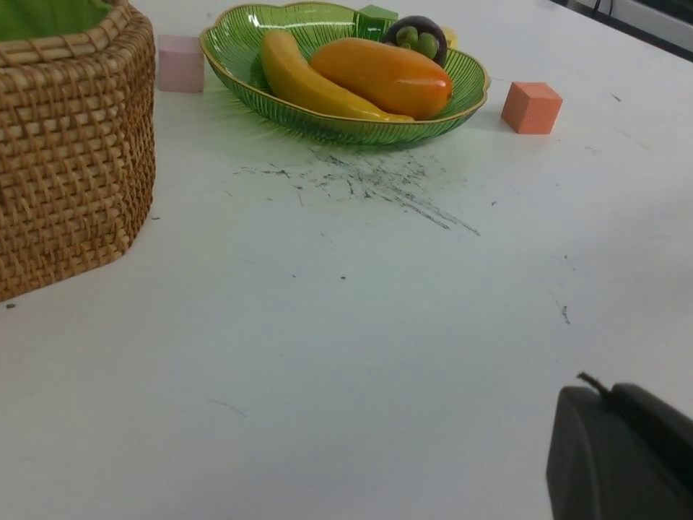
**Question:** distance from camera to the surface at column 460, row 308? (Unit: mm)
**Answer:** ~400 millimetres.

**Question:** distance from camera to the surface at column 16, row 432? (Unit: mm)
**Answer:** ~267 millimetres.

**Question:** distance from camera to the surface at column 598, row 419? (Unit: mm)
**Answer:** ~101 millimetres.

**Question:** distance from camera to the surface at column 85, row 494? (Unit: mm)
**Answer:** ~251 millimetres.

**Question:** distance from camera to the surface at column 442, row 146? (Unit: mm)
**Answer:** ~559 millimetres.

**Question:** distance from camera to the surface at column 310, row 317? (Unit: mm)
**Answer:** ~364 millimetres.

